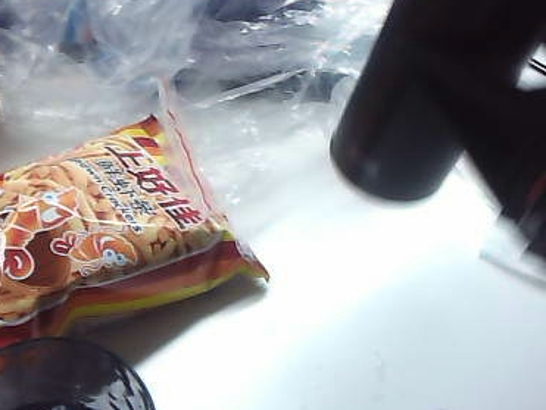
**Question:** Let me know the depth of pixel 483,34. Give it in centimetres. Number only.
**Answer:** 25.4

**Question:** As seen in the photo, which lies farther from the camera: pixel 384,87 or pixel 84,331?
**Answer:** pixel 84,331

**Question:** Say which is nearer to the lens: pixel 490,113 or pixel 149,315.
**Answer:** pixel 490,113

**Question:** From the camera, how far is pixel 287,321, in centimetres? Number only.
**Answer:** 39.8

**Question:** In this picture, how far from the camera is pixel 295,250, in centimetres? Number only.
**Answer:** 44.1

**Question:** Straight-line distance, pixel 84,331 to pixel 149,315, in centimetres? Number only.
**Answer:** 3.9

